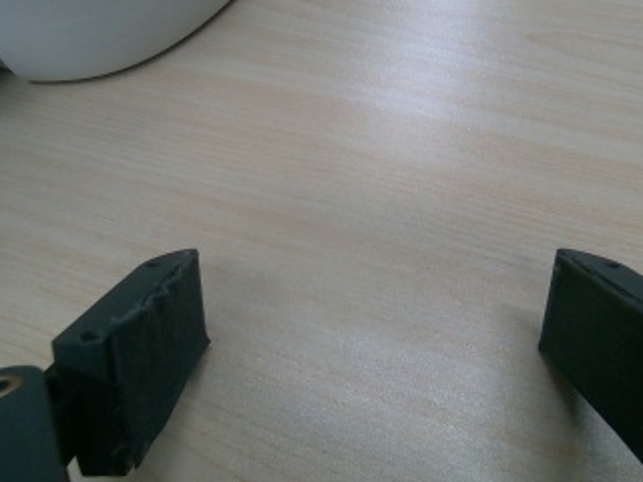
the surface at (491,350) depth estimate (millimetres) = 103
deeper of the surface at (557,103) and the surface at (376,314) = surface at (557,103)
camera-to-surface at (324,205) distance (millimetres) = 128
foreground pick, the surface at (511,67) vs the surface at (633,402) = surface at (633,402)
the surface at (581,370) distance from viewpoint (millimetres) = 76
